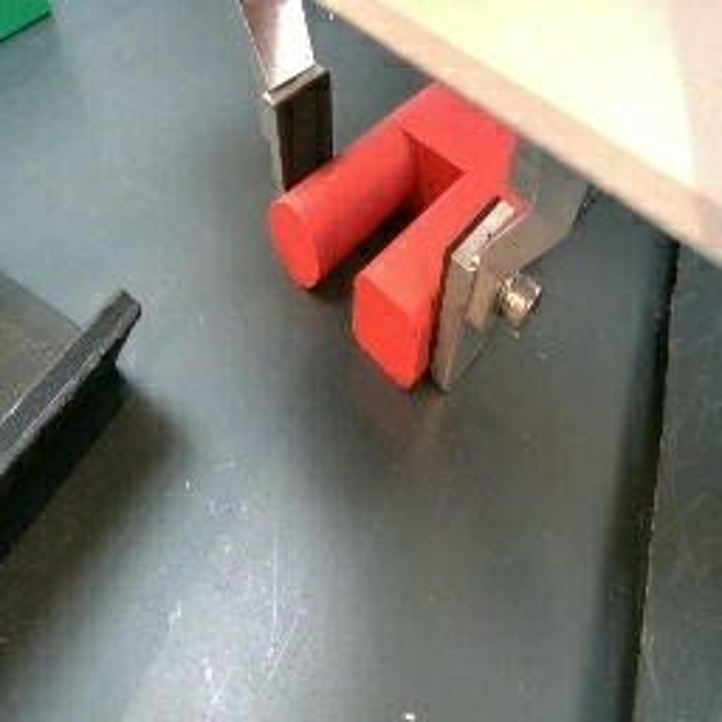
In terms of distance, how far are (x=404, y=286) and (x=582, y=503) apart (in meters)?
0.065

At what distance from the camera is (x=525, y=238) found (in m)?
0.101

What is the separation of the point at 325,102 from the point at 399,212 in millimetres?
42

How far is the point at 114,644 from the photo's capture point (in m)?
0.099

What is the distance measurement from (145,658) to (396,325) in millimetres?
88

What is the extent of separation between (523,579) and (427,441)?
3.6 centimetres

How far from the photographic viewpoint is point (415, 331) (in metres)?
0.122

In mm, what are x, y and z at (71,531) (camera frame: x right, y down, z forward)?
(-71, 33, 111)

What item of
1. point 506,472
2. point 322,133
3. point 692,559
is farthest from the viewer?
point 322,133

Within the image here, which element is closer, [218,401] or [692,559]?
[692,559]

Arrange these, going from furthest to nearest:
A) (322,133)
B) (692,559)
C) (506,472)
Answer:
(322,133) > (506,472) > (692,559)

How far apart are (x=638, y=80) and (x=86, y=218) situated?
175mm

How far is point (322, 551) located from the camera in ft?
0.362

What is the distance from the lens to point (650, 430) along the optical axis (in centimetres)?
12.8

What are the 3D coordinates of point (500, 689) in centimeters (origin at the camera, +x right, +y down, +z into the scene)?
(3.3, 5.5, 9.7)

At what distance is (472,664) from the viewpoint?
99mm

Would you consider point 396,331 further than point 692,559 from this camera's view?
Yes

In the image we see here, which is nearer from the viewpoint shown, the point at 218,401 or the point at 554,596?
the point at 554,596

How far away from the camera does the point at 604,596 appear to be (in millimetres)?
107

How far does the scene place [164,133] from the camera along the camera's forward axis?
0.190m

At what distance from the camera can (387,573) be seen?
108 millimetres

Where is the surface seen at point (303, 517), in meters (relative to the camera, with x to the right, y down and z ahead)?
(-0.013, 0.030, 0.114)
